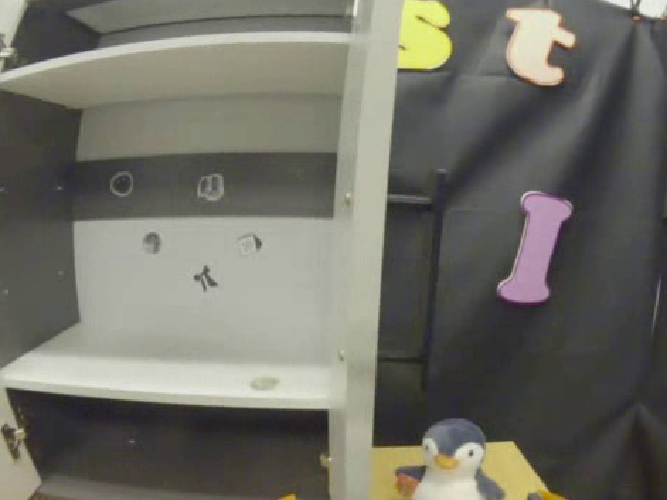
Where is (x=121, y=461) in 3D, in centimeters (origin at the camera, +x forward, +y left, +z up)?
(59.7, 35.9, -35.8)

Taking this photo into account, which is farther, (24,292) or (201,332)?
(201,332)

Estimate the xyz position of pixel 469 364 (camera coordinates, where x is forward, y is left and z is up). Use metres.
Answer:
(1.003, -0.319, -0.303)

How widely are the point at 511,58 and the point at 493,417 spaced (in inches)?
40.45

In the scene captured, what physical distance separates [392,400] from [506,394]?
0.287m

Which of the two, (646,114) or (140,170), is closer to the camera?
(140,170)

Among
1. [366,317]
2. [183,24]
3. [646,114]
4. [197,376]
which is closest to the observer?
[366,317]

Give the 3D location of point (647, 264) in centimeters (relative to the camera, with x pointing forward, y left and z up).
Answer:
(94.4, -78.0, -0.8)

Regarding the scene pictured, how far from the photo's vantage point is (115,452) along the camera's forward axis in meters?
0.618

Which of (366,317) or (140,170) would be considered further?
(140,170)

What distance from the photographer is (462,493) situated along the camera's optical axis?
617 mm

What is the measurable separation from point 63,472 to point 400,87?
107.1 cm

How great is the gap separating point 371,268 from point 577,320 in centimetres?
95.8

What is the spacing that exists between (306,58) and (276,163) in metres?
0.238

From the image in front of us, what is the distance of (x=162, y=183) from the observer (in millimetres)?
719

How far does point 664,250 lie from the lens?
923 millimetres

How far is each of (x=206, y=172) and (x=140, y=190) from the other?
118 mm

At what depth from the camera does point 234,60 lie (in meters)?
0.521

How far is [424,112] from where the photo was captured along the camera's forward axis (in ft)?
3.206

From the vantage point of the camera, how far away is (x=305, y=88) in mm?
674

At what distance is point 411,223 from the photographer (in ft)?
3.243

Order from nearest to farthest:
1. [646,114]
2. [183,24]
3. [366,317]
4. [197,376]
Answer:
1. [366,317]
2. [197,376]
3. [183,24]
4. [646,114]

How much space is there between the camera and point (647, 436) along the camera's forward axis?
0.879 meters
